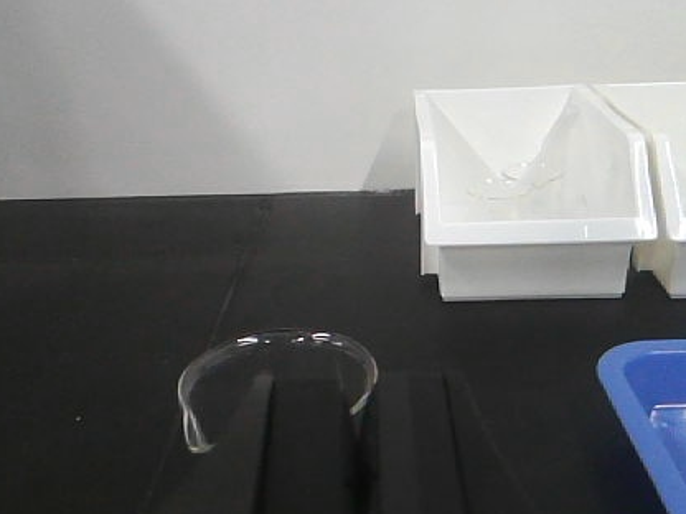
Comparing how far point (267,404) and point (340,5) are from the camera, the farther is point (340,5).
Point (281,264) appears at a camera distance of 660 millimetres.
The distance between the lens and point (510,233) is 537 millimetres.
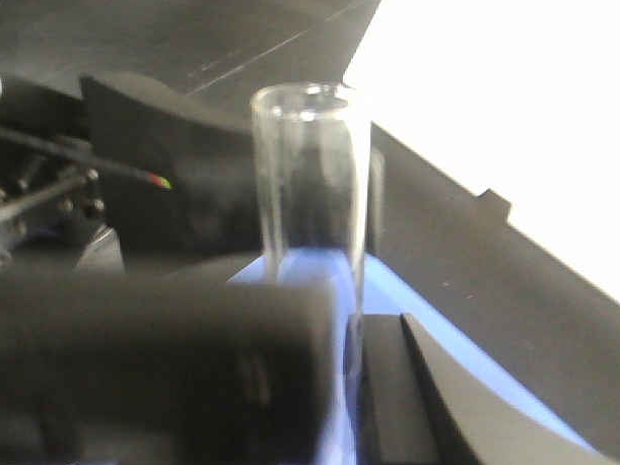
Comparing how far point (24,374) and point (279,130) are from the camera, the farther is point (279,130).
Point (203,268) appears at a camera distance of 151 millimetres.
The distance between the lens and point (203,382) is 62 millimetres.
